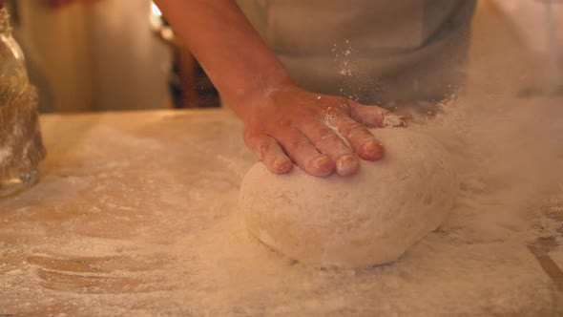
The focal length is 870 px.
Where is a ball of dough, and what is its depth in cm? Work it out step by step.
Location: (354, 204)
Endpoints: (247, 227), (457, 181)
Size in pixels = √((457 - 247)² + (227 - 181)²) = 215 px
Actual size ≈ 22.0 cm
Depth = focal length · actual size / size in pixels = 870 · 22.0 / 215 = 89.0 cm
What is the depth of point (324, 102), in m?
1.003
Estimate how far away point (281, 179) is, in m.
0.913
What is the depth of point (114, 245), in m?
0.975
